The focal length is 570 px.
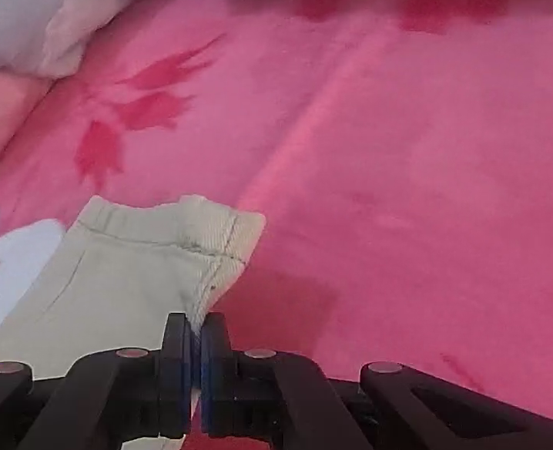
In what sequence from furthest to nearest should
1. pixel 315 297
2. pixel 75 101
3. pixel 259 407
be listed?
1. pixel 75 101
2. pixel 315 297
3. pixel 259 407

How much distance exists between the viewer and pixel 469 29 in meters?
0.25

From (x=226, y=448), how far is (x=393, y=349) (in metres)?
0.06

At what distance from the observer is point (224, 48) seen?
35.9cm

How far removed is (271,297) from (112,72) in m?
0.28

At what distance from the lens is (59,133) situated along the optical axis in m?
0.40

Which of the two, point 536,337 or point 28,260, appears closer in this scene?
point 536,337

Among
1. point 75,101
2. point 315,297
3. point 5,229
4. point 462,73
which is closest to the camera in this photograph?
point 315,297

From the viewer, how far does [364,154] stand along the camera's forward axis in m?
0.24

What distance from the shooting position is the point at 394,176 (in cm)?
22.0

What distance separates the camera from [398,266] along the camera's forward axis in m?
0.19

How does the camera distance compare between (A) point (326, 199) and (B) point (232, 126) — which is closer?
(A) point (326, 199)

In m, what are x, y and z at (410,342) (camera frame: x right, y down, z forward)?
(0.042, 0.036, 0.173)

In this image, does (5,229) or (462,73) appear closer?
(462,73)

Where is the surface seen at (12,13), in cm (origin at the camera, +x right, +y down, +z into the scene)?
(-18.7, -15.3, 36.6)

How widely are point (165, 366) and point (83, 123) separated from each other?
12.63 inches

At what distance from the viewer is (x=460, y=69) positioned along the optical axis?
23.8 cm

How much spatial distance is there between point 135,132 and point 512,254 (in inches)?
9.64

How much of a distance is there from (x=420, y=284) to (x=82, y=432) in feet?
0.44

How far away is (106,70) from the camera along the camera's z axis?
0.42 meters

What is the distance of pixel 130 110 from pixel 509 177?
25.6 centimetres

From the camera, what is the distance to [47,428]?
0.235 feet

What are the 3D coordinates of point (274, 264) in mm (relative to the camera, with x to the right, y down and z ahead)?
(-1, 15, 221)
